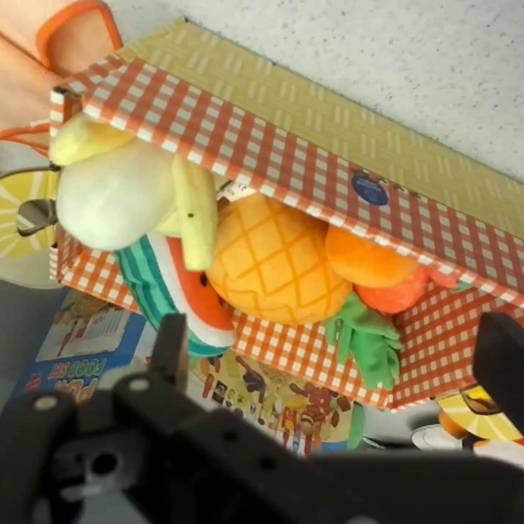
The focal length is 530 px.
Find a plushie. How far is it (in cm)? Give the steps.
Location: (169, 290)
Edges: (145, 317), (204, 277)
Size in pixels = sqrt((204 - 145)^2 + (317 - 277)^2) = 71 px
Real size: about 4.5 cm
Distance = focal length * real size / size in pixels = 530 * 4.5 / 71 = 33.6 cm
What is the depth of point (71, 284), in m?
0.349
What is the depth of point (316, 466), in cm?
8.9
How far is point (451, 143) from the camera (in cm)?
29.2
